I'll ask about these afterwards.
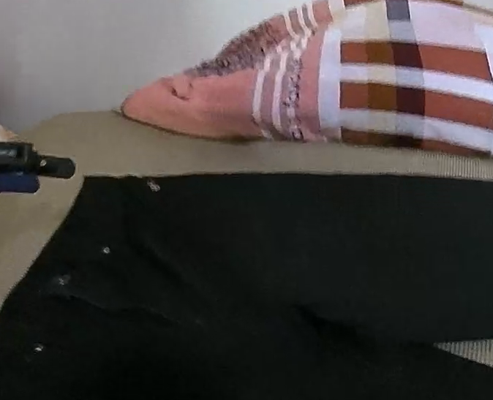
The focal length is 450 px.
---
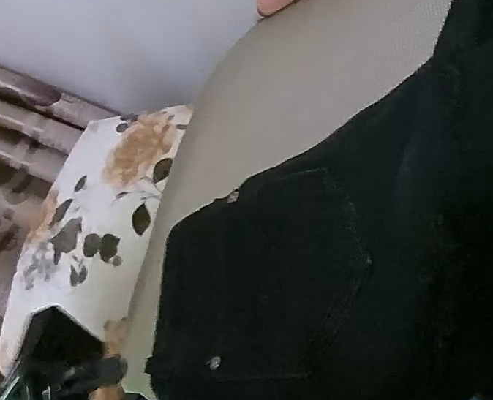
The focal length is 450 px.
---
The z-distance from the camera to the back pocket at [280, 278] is 0.27 metres.
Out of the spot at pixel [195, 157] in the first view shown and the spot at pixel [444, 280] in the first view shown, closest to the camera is the spot at pixel [444, 280] in the first view shown.
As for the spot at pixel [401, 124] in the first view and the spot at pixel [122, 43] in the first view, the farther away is the spot at pixel [122, 43] in the first view.
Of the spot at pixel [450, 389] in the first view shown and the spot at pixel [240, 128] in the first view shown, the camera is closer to the spot at pixel [450, 389] in the first view shown.
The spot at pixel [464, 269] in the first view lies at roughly 0.33 metres from the camera.
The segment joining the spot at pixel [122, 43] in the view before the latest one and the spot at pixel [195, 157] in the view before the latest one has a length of 0.40 metres.
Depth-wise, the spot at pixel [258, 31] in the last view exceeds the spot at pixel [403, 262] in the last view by 0.51 metres.
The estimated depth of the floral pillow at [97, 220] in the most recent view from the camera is 0.83 metres.
